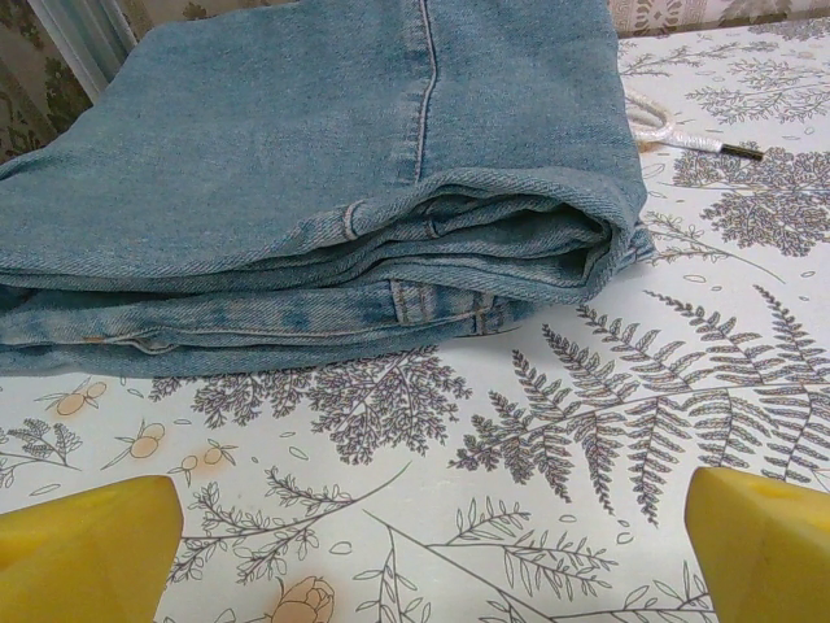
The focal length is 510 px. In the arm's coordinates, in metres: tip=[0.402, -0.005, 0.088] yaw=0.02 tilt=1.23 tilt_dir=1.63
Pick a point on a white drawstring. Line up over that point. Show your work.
White drawstring: at (664, 133)
Spot straight below the gripper: (460, 604)
Gap right in the picture ≈ 0.126 m
Gap up in the picture ≈ 0.218 m
Picture right, in the arm's axes = (cos(yaw), sin(yaw)) = (cos(0.02), sin(0.02)) = (1.000, 0.020)
Picture up, in the arm's axes = (-sin(yaw), cos(yaw)) = (-0.020, 1.000)
Move = gap right × picture right + gap up × picture up = 0.126 × (1.000, 0.020) + 0.218 × (-0.020, 1.000) = (0.122, 0.221) m
Goal = tip + move = (0.402, -0.005) + (0.122, 0.221) = (0.524, 0.216) m
Length of the move = √(0.122² + 0.221²) = 0.252 m
Lined up before the move (within 0.02 m)? 0.252 ≥ 0.02, so no
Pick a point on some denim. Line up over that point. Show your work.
Denim: at (309, 182)
Spot straight below the gripper: (460, 604)
Gap right in the picture ≈ -0.056 m
Gap up in the picture ≈ 0.163 m
Picture right, in the arm's axes = (cos(yaw), sin(yaw)) = (cos(0.02), sin(0.02)) = (1.000, 0.020)
Picture up, in the arm's axes = (-sin(yaw), cos(yaw)) = (-0.020, 1.000)
Move = gap right × picture right + gap up × picture up = -0.056 × (1.000, 0.020) + 0.163 × (-0.020, 1.000) = (-0.059, 0.162) m
Goal = tip + move = (0.402, -0.005) + (-0.059, 0.162) = (0.343, 0.157) m
Length of the move = √((-0.059)² + 0.162²) = 0.172 m
Lined up before the move (within 0.02 m)? 0.172 ≥ 0.02, so no
